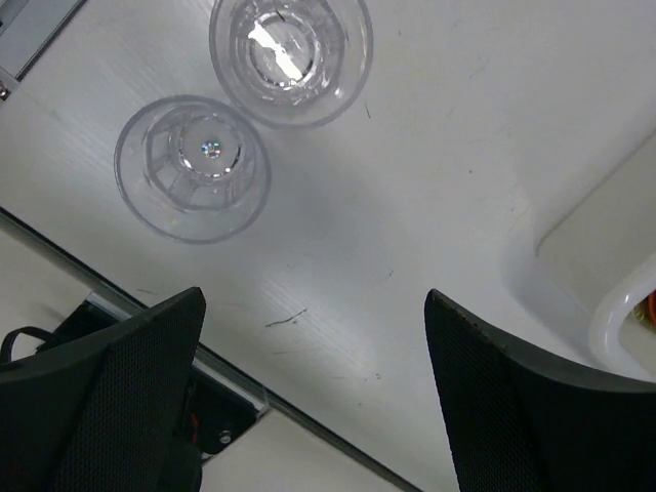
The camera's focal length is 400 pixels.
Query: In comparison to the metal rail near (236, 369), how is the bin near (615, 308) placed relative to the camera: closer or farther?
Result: Closer.
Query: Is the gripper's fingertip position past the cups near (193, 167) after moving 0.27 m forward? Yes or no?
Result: Yes.
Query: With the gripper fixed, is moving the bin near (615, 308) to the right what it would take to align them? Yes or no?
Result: No.
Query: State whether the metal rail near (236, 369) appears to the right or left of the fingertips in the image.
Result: Left.
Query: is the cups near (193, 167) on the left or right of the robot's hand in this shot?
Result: Left.
